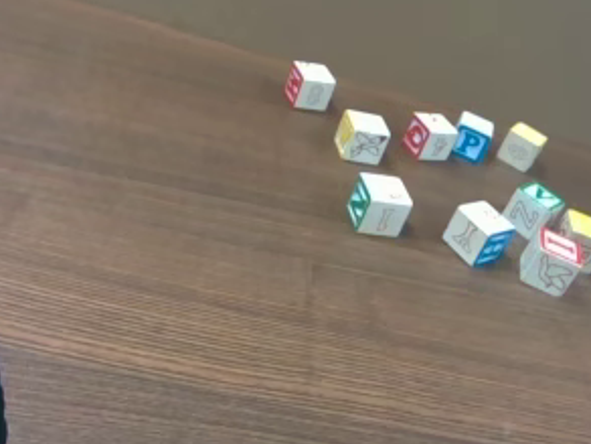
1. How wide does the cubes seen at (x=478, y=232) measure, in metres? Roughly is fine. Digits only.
0.04
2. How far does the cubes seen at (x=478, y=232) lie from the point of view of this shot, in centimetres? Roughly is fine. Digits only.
43
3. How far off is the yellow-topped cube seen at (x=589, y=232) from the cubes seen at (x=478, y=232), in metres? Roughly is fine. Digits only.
0.10
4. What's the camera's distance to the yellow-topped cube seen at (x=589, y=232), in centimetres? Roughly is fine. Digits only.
47
